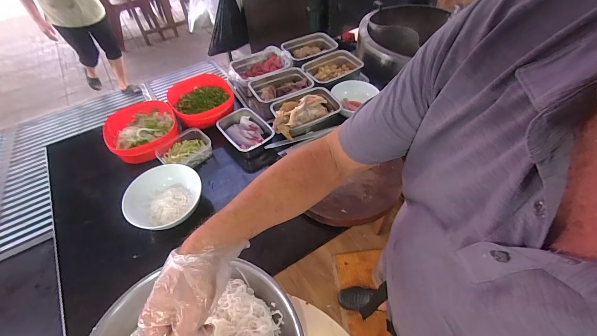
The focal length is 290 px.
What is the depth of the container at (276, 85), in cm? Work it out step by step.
Opposite edges: (253, 96), (307, 76)
Actual size ≈ 21.1 cm
Apparent size = √((307 - 253)² + (96 - 76)²) = 58 px
Depth = focal length × actual size / apparent size = 290 × 21.1 / 58 = 105.5 cm
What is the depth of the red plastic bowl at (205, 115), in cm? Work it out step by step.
Opposite edges: (166, 99), (234, 99)
Actual size ≈ 24.3 cm
Apparent size = 234 - 166 = 68 px
Depth = focal length × actual size / apparent size = 290 × 24.3 / 68 = 103.6 cm
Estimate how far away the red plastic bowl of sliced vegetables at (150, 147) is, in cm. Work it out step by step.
Opposite edges: (102, 131), (179, 131)
Actual size ≈ 25.0 cm
Apparent size = 179 - 102 = 77 px
Depth = focal length × actual size / apparent size = 290 × 25.0 / 77 = 94.2 cm
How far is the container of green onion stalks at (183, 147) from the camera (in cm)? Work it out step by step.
Opposite edges: (162, 164), (205, 134)
Actual size ≈ 16.5 cm
Apparent size = √((205 - 162)² + (164 - 134)²) = 52 px
Depth = focal length × actual size / apparent size = 290 × 16.5 / 52 = 92.0 cm
